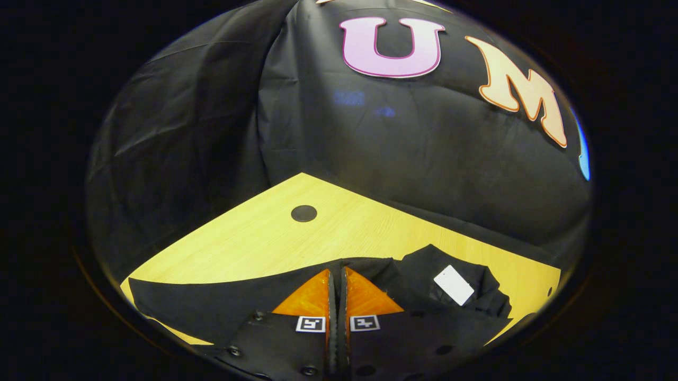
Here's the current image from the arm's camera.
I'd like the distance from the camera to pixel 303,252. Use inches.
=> Approximately 9.9 inches
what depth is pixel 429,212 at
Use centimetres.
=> Approximately 42.5 centimetres
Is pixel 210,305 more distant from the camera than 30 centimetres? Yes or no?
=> No
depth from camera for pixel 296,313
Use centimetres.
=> Approximately 7.7 centimetres
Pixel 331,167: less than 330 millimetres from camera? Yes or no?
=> No
